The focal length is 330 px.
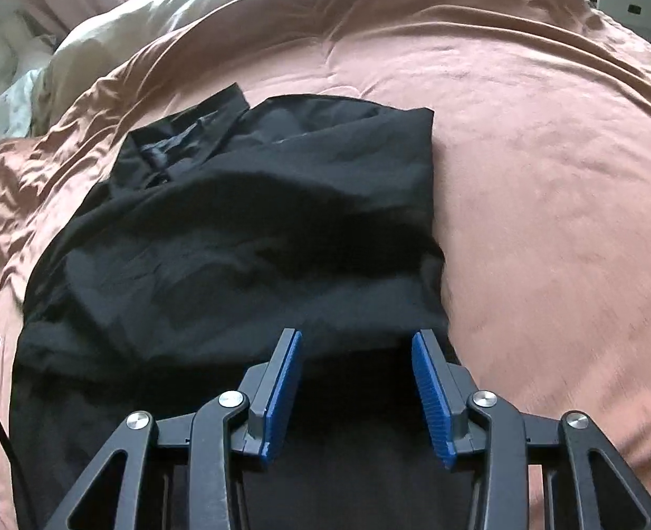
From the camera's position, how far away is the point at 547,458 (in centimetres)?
6.0

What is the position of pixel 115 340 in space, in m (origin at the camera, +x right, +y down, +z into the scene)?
(-0.143, 0.051, 0.187)

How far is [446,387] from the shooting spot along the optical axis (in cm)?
8.3

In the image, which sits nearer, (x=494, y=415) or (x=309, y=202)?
(x=494, y=415)

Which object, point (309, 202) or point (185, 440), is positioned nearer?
point (185, 440)

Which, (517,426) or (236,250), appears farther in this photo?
(236,250)

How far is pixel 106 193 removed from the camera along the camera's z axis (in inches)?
12.48

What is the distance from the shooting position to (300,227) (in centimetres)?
20.6

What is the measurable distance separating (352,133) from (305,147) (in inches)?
1.53

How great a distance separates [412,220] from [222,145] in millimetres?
214

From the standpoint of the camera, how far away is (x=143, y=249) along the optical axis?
0.226 m

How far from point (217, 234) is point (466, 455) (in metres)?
0.197

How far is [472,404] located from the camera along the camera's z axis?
7.4 cm

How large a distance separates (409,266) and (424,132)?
4.49 inches

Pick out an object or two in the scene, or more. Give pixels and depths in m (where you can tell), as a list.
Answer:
- shirt [235, 226]: 0.215 m
- bedspread [572, 216]

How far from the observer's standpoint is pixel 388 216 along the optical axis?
7.83 inches

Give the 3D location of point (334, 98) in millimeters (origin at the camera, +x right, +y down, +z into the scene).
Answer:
(7, -169, 308)

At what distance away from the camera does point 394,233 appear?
199mm
